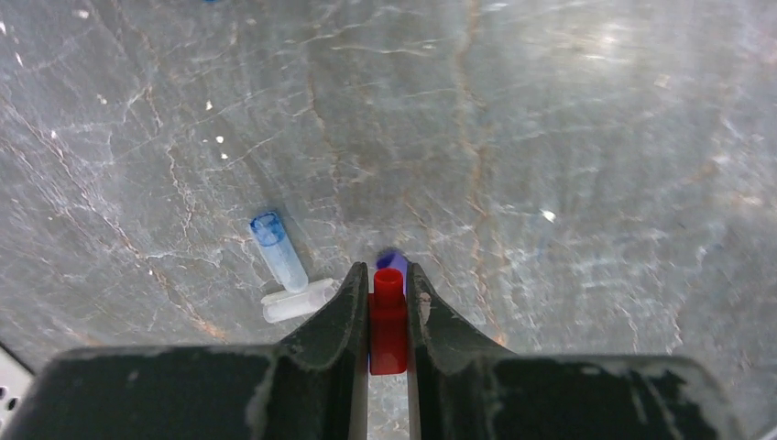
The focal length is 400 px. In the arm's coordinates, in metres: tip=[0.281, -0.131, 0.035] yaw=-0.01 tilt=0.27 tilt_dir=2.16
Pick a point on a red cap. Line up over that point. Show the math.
Red cap: pixel (387, 300)
Going straight down, the gripper lands at: (399, 228)
Gap right in the image ≈ 0.004 m
Gap up in the image ≈ 0.015 m, after correcting for the viewing angle (in raw pixels, the point is below the landing spot)
Image right, in the arm's axes = (cos(yaw), sin(yaw)) = (cos(-0.01), sin(-0.01)) = (1.000, -0.010)
Image up, in the arm's axes = (-sin(yaw), cos(yaw)) = (0.010, 1.000)
Move = gap right * image right + gap up * image up = 0.004 * (1.000, -0.010) + 0.015 * (0.010, 1.000) = (0.004, 0.015) m
New position = tip + move = (0.281, -0.131) + (0.004, 0.015) = (0.285, -0.116) m
Length of the move = sqrt(0.004^2 + 0.015^2) = 0.016 m
Already lined up (within 0.02 m)? 0.016 < 0.02, so yes
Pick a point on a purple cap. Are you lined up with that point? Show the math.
Purple cap: pixel (392, 258)
Going straight down, the gripper lands at: (399, 228)
Gap right in the image ≈ -0.002 m
Gap up in the image ≈ -0.015 m
Image right, in the arm's axes = (cos(yaw), sin(yaw)) = (cos(-0.01), sin(-0.01)) = (1.000, -0.010)
Image up, in the arm's axes = (-sin(yaw), cos(yaw)) = (0.010, 1.000)
Move = gap right * image right + gap up * image up = -0.002 * (1.000, -0.010) + (-0.015) * (0.010, 1.000) = (-0.002, -0.015) m
New position = tip + move = (0.281, -0.131) + (-0.002, -0.015) = (0.279, -0.146) m
Length of the move = sqrt((-0.002)^2 + (-0.015)^2) = 0.015 m
Lined up (within 0.02 m)? 0.015 < 0.02, so yes
